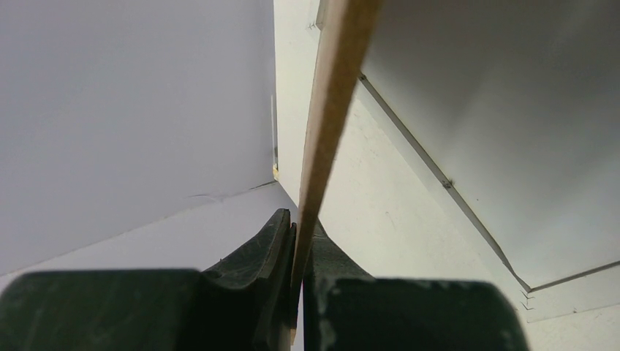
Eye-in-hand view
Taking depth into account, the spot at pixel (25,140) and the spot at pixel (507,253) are 0.599 meters apart.
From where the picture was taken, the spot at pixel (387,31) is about 0.279 meters away.
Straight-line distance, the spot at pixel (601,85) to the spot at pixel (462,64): 0.083 meters.
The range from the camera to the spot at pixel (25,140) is 0.442 meters.
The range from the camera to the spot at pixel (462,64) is 0.225 meters.
